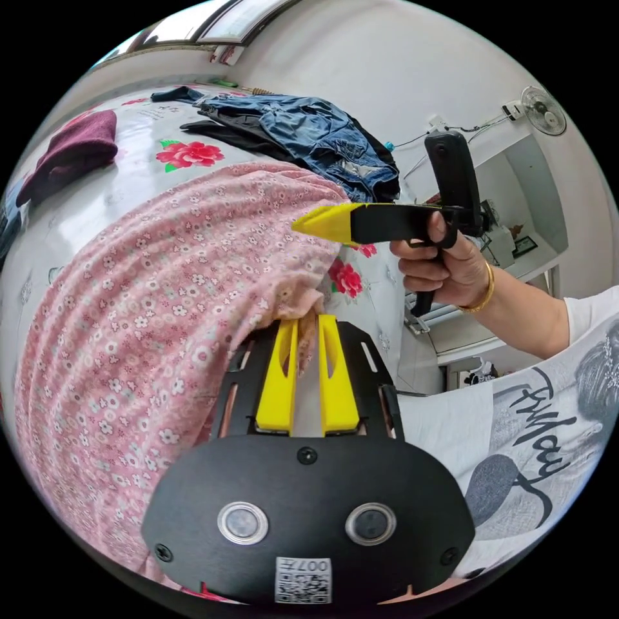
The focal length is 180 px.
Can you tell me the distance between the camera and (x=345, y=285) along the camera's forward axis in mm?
308

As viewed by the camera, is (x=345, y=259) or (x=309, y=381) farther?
(x=345, y=259)

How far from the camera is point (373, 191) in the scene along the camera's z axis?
1.573 ft

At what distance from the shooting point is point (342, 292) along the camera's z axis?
296 mm

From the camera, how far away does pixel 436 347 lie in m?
2.668

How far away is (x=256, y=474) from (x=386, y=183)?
0.713 m

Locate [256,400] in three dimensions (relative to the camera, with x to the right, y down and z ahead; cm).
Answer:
(-2.2, 3.5, 6.8)

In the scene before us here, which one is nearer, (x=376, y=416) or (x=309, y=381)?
(x=376, y=416)

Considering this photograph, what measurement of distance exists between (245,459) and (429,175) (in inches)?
66.60

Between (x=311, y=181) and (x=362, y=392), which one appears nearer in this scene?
(x=362, y=392)

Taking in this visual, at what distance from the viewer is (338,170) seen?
17.84 inches

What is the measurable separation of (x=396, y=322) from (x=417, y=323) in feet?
7.086

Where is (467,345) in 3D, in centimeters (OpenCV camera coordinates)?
(258.5, 51.9, 232.4)

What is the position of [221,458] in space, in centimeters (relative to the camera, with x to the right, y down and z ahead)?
(-2.8, 4.5, 4.2)

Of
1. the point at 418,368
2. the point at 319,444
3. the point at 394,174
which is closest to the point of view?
the point at 319,444

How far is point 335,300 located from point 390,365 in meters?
0.154

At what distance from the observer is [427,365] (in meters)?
2.303

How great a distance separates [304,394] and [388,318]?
23.6 cm

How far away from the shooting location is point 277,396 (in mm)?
70

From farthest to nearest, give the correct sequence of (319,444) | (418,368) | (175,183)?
(418,368) > (175,183) > (319,444)

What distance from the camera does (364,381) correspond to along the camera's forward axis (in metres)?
0.078

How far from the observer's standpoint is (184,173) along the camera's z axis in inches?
8.06

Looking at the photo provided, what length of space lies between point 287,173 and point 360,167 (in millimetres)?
329
